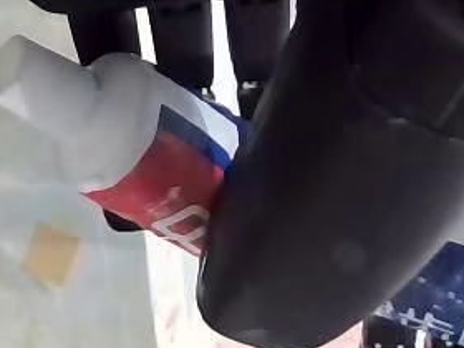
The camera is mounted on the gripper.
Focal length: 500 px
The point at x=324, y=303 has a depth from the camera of 7 cm.
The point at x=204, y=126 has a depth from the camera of 10 cm.
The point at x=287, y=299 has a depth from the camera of 7 cm.
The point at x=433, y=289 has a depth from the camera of 10 cm.
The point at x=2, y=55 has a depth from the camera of 9 cm.
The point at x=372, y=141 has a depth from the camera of 5 cm.
